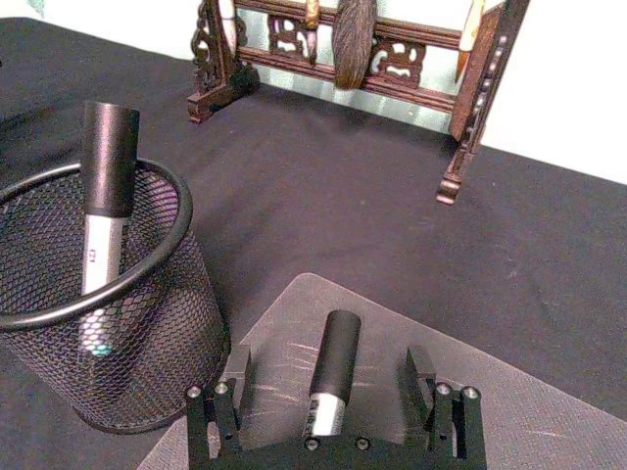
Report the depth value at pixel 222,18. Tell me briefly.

Its depth is about 0.336m.

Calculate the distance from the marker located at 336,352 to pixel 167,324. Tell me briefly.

Estimated: 0.082m.

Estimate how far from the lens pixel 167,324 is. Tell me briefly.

Pixel 167,324 sits about 0.150m away.

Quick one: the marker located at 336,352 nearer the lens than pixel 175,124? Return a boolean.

True

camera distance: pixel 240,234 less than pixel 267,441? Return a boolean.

False

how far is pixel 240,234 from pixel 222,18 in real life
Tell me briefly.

Close to 0.202m.

